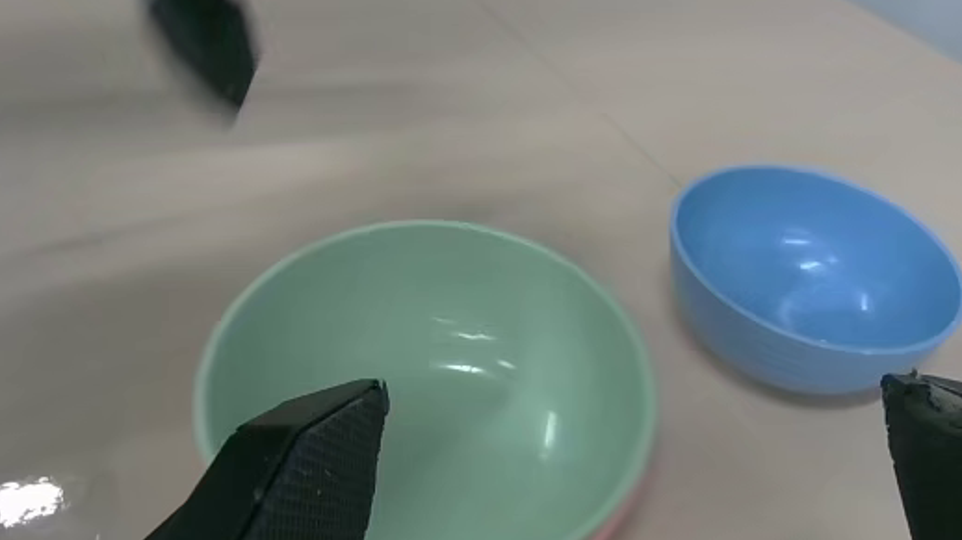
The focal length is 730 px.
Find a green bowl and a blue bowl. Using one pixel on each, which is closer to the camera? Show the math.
Green bowl: at (513, 366), depth ~ 28.3 cm
Blue bowl: at (806, 279), depth ~ 36.7 cm
Comparison: 28.3 < 36.7
Answer: green bowl
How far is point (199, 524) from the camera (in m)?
0.064
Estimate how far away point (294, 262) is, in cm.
24.4
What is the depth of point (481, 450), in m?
0.272
